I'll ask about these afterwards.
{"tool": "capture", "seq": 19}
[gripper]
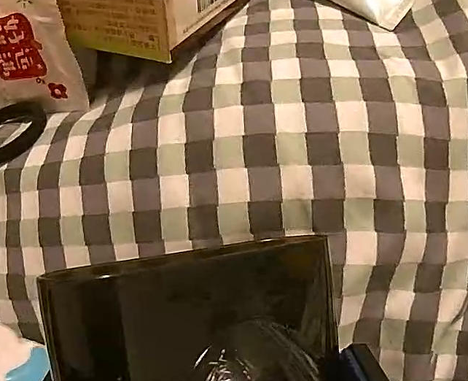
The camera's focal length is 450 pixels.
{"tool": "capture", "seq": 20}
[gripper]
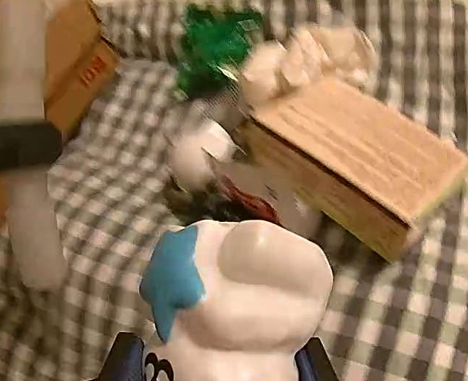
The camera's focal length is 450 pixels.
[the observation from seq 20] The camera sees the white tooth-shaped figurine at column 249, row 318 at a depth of 97 mm.
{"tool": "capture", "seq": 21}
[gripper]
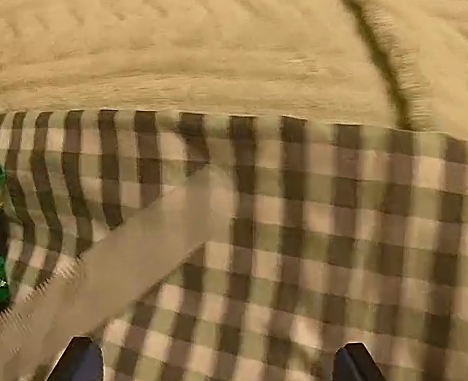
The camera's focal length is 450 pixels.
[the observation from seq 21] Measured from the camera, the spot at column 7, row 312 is 177 mm away.
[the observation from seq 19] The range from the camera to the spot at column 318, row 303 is 92 mm.
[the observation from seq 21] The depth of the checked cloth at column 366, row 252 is 139 mm.
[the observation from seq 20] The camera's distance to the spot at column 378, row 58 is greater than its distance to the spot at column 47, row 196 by 119 mm.
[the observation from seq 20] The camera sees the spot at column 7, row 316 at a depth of 266 mm.
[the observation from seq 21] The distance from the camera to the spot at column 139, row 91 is 172 mm.
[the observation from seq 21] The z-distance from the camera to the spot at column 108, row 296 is 164 mm.
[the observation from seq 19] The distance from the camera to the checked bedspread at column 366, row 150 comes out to 129 mm.
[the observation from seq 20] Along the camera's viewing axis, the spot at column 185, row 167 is 256 mm out.
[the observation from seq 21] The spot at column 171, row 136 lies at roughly 162 mm from the camera.
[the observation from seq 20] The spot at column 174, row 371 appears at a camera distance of 99 mm.
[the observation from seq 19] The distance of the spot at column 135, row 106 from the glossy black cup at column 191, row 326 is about 90 mm.
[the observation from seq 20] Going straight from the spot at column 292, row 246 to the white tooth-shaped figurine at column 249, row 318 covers 19 mm.
